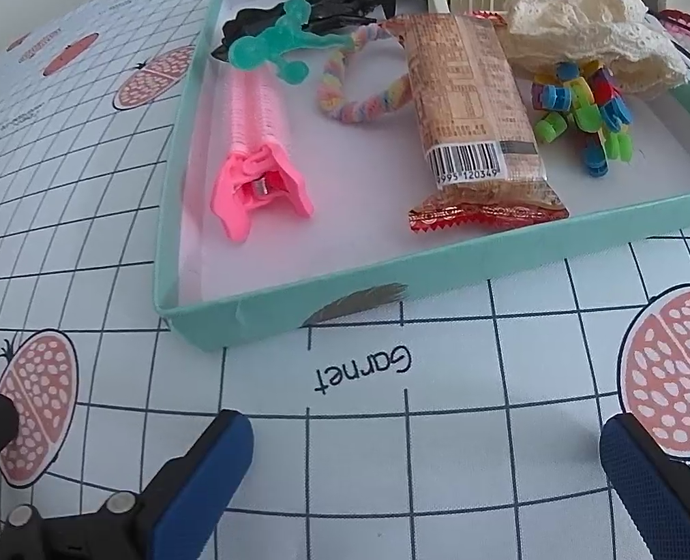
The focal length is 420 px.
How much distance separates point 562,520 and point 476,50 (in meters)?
0.160

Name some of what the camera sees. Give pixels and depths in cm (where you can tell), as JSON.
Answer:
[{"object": "snack bar", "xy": [470, 103], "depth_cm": 12.6}, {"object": "hair tie", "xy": [361, 97]}, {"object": "teal tray", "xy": [387, 280], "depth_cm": 11.5}]

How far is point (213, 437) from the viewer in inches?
3.79

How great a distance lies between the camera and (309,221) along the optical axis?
6.03 inches

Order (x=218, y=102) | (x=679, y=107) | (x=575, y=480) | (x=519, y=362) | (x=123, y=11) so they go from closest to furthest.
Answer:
(x=575, y=480), (x=519, y=362), (x=679, y=107), (x=218, y=102), (x=123, y=11)

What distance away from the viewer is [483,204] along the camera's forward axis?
13.0cm

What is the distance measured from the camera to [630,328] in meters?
0.115

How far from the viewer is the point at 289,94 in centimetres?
19.6

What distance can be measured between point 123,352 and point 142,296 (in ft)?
0.076

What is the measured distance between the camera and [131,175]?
0.190 metres

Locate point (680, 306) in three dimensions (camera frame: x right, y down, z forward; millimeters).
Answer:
(119, 9, 115)

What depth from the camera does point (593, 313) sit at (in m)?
0.121

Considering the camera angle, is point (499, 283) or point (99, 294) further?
point (99, 294)

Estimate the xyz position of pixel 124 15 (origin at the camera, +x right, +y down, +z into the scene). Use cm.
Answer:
(-25.6, -28.3, 34.5)

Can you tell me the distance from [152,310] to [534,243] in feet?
0.442

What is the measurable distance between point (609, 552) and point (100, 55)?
46.3cm

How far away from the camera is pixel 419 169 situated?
15.8 cm
